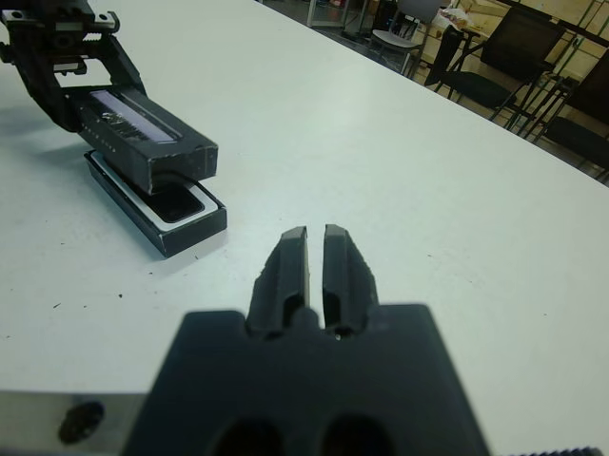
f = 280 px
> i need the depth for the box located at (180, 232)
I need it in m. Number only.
0.182
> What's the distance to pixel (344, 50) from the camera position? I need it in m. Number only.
0.591
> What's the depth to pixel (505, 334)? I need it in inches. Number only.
8.2
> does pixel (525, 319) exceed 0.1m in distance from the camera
yes
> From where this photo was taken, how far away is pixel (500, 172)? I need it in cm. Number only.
37.7
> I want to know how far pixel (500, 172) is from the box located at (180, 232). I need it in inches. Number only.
15.7
